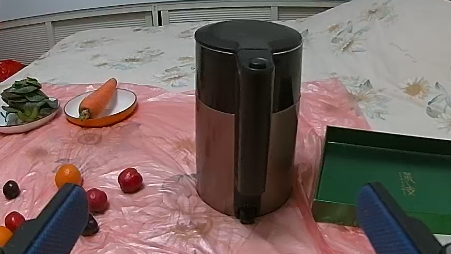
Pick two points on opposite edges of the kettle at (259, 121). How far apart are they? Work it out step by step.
Real size ≈ 12.4 cm
Endpoints: (196, 121), (297, 121)
Size in pixels = 297 − 196 = 101 px
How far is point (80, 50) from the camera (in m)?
1.19
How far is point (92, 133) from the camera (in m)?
0.58
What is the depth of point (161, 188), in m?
0.43
